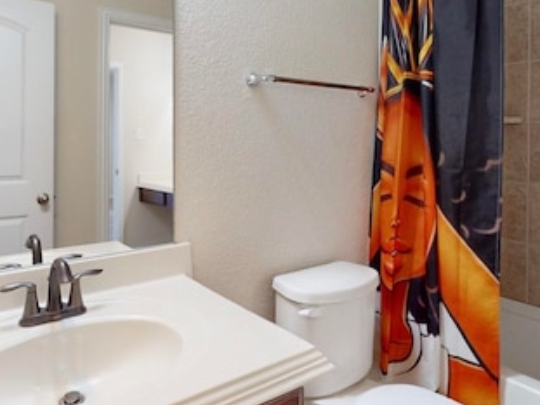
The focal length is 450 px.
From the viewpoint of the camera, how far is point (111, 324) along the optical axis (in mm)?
1024

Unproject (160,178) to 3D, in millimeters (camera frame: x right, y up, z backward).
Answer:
(-310, 77, -1260)

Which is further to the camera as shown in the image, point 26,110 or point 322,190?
point 322,190

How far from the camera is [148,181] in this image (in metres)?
1.26

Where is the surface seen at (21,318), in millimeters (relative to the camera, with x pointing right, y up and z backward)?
(-534, -241, -996)

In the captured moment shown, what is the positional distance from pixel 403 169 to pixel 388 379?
2.51 feet

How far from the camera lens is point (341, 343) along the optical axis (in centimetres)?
147

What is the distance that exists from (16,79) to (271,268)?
93cm

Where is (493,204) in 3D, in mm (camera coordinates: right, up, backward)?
(744, 6, -1517)

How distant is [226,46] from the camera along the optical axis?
130 centimetres

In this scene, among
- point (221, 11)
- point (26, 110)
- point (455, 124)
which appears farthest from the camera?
point (455, 124)

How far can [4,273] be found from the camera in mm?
1040

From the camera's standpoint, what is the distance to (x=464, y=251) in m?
1.57

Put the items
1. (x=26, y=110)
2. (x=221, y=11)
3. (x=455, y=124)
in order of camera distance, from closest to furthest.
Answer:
(x=26, y=110)
(x=221, y=11)
(x=455, y=124)

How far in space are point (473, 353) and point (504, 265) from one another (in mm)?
786

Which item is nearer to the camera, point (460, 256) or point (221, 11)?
point (221, 11)

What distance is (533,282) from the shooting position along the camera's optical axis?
208 cm

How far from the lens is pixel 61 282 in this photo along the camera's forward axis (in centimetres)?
102

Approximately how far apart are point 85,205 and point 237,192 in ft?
1.43

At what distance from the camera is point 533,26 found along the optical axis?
1947 mm

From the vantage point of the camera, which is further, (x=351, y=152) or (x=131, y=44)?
(x=351, y=152)

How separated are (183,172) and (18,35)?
1.79 ft

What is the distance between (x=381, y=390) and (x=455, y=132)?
0.85 m
